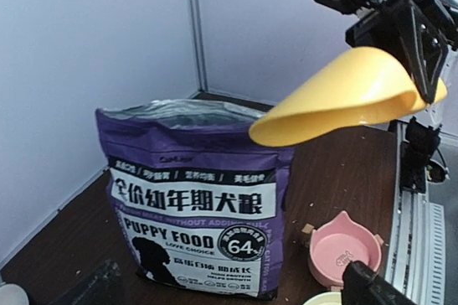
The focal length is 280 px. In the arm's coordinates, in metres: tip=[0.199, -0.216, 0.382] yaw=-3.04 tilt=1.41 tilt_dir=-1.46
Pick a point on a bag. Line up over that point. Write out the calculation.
Bag: at (196, 192)
Spot straight below the gripper: below the picture
Gap right in the picture ≈ -0.057 m
Gap up in the picture ≈ 0.183 m
Picture right, in the arm's axes = (cos(yaw), sin(yaw)) = (cos(-3.04), sin(-3.04)) = (-0.995, -0.101)
Picture up, in the arm's axes = (-sin(yaw), cos(yaw)) = (0.101, -0.995)
Move = gap right * picture right + gap up * picture up = -0.057 * (-0.995, -0.101) + 0.183 * (0.101, -0.995) = (0.075, -0.176) m
Target = tip + move = (0.199, -0.216) + (0.075, -0.176) = (0.274, -0.392) m
Distance to move = sqrt(0.075^2 + (-0.176)^2) = 0.191 m
Lined up to begin with (within 0.02 m)? 0.191 >= 0.02, so no
